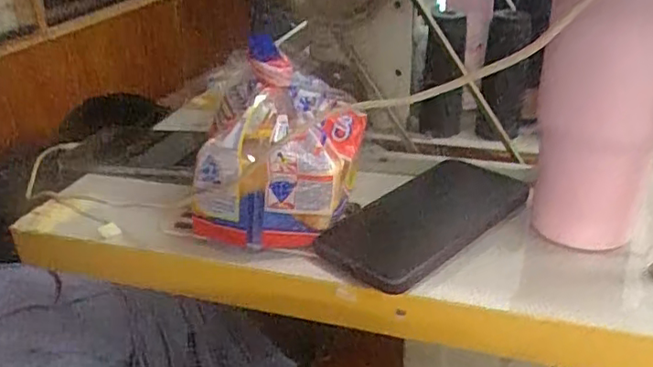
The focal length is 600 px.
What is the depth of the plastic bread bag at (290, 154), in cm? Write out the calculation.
Endpoints: (280, 49), (197, 234)
Physical span ≈ 14.6 cm
Span in the image = √((280 - 197)² + (234 - 49)²) = 203 px
Distance = focal length · physical span / span in the image = 600 · 14.6 / 203 = 43.2 cm
